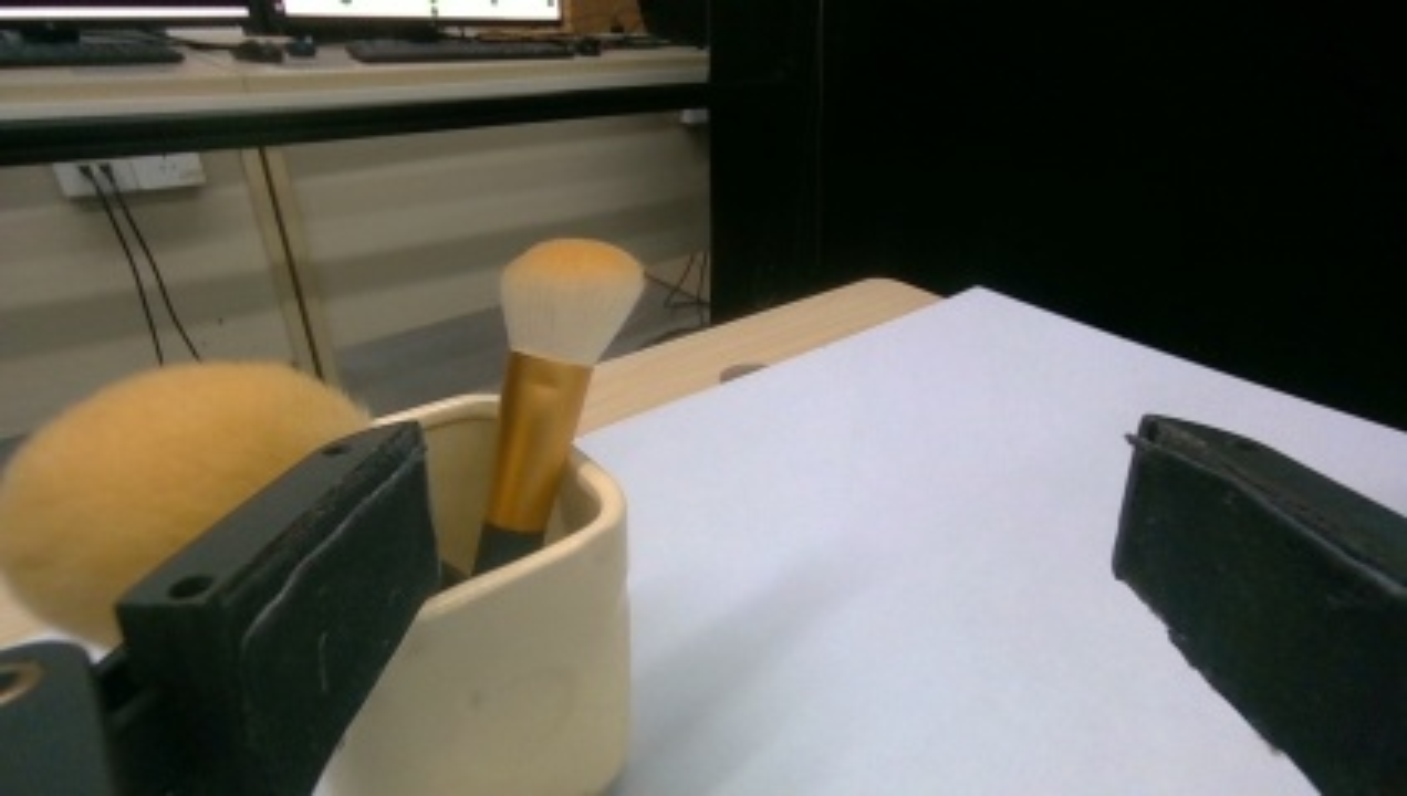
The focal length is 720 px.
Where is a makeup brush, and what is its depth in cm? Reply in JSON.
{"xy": [177, 439], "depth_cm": 9.3}
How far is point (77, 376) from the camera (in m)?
1.08
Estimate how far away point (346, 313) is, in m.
1.36
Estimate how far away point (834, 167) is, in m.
1.46
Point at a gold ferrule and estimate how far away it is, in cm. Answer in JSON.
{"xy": [545, 386], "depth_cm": 18.3}
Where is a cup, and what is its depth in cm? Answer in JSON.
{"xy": [496, 711], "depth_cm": 17.0}
